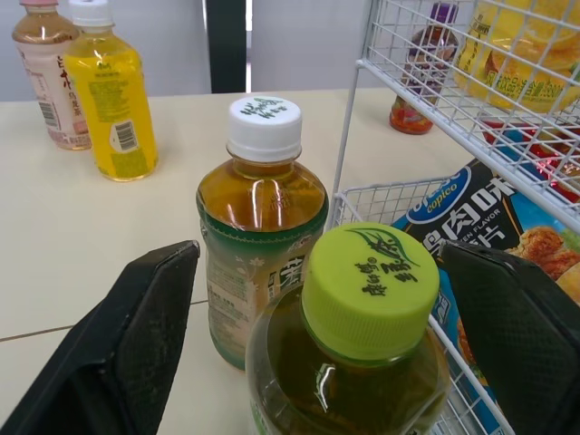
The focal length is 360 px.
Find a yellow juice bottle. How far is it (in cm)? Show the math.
Location: (103, 65)
Opposite edges: (80, 97), (142, 77)
Size in the image = sqrt((142 - 80)^2 + (97 - 77)^2) = 65 px
Actual size ≈ 5.5 cm
Distance from the camera = focal length * actual size / size in the image = 360 * 5.5 / 65 = 30.5 cm
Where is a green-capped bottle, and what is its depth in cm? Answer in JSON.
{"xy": [263, 206], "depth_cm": 15.1}
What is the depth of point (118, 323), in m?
0.060
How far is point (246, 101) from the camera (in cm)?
14.8
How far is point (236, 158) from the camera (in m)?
0.149
